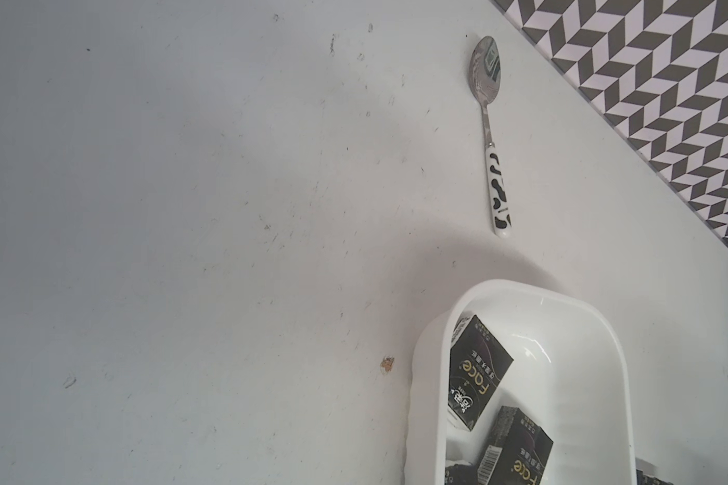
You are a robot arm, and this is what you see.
For the fingertips to be even with the white storage box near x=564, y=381, the arm must advance 176 mm.
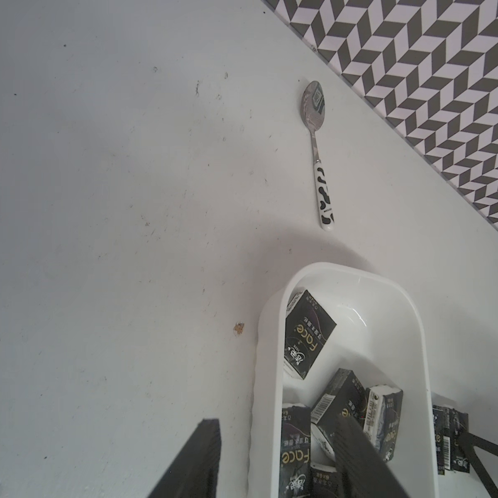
For the fingertips to be even with the white storage box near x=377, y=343, the arm must advance 178 mm.
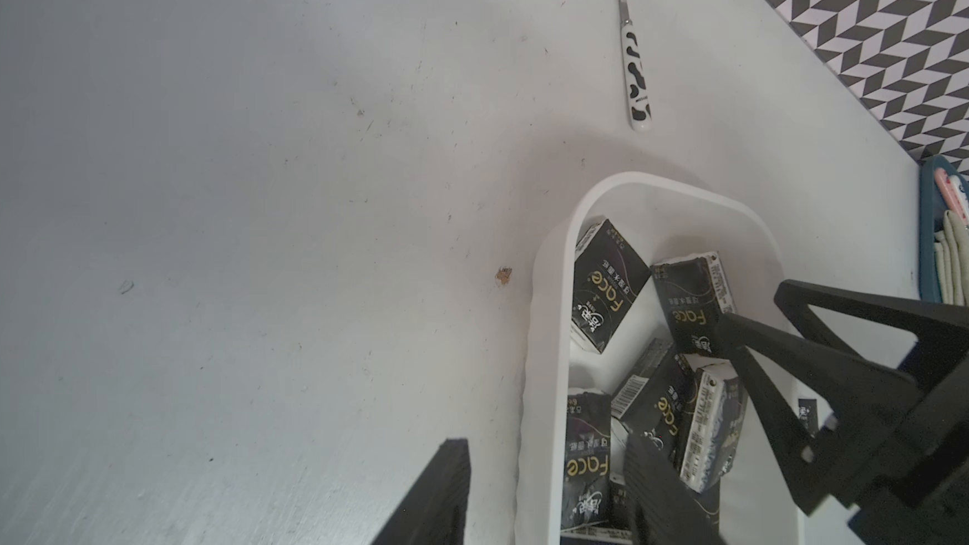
For the fingertips to be even with the white storage box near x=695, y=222, the arm must advance 164 mm.
